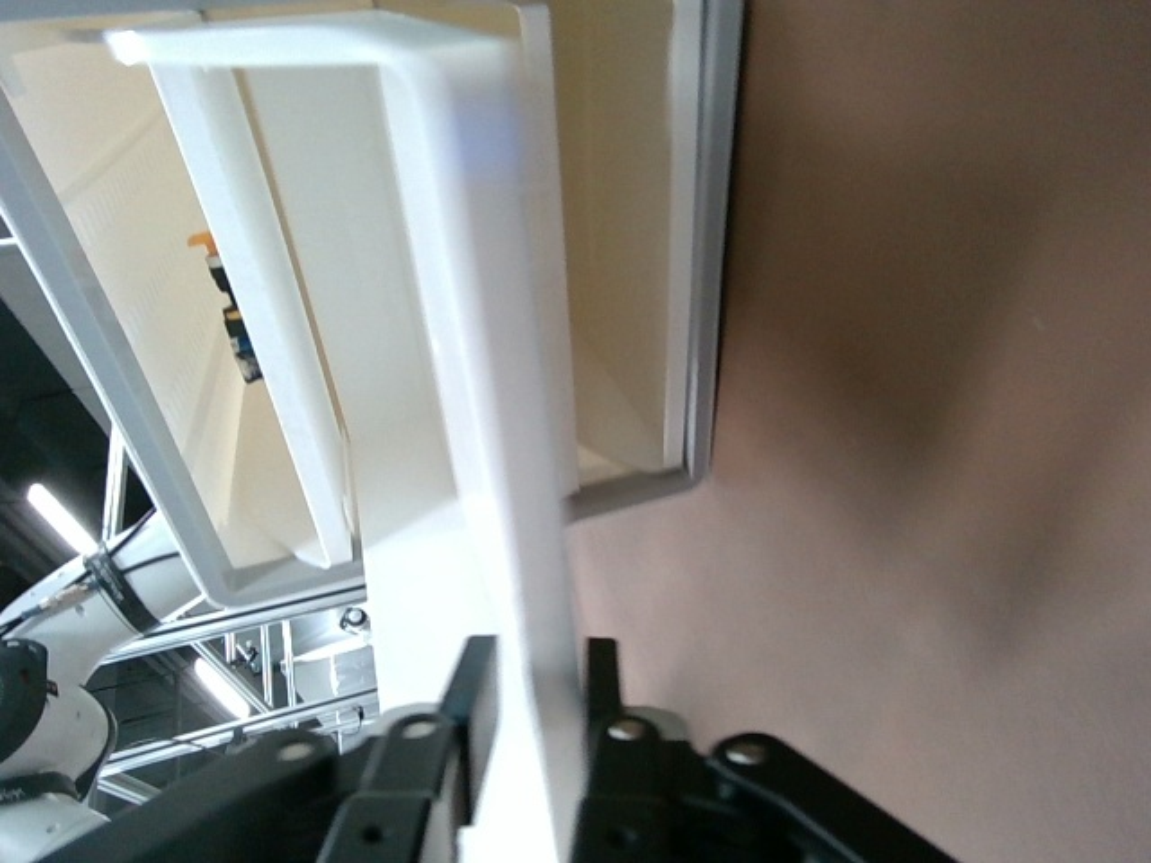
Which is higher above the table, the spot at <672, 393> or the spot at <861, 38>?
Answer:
the spot at <672, 393>
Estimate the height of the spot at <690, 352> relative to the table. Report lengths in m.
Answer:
0.017 m
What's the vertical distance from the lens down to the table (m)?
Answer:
0.171 m
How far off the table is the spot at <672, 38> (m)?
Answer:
0.029 m
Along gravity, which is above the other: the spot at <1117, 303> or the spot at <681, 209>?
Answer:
the spot at <681, 209>
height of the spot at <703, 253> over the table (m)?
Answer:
0.015 m
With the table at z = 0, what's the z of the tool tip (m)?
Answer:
0.153 m
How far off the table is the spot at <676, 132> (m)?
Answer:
0.025 m
